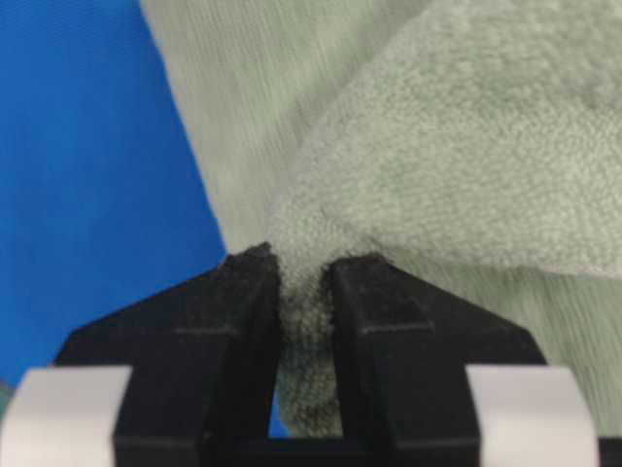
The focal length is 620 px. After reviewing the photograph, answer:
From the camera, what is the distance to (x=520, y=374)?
3.63 inches

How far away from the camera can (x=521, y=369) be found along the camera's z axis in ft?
0.307

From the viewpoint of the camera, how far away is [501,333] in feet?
0.341

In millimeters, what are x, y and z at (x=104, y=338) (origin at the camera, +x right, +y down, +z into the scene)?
(-33, 18, 103)

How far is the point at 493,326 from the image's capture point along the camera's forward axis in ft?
0.352

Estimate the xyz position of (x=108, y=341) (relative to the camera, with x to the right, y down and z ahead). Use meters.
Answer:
(-0.032, 0.018, 0.102)

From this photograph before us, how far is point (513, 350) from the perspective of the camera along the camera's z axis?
99mm

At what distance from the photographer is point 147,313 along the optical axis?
11.5 cm

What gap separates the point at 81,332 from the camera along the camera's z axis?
10.5 cm

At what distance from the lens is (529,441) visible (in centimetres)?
8.0

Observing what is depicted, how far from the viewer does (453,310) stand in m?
0.115

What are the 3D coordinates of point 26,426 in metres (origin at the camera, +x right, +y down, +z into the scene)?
(-0.039, 0.028, 0.087)
